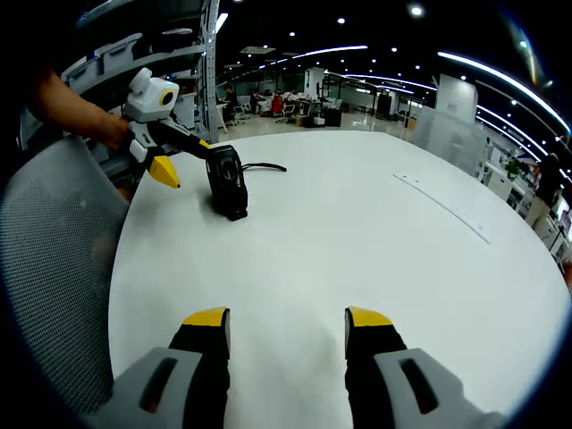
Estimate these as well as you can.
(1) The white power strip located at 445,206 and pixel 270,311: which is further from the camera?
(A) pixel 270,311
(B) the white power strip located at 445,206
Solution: B
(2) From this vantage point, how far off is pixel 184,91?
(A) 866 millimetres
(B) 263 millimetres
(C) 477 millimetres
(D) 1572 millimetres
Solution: A
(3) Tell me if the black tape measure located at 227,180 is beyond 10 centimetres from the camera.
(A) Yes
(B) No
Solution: A
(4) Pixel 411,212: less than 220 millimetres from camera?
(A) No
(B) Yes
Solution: A
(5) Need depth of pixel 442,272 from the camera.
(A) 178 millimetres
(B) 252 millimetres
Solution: A
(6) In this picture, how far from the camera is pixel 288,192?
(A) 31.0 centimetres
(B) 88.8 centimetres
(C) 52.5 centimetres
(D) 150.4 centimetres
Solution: A
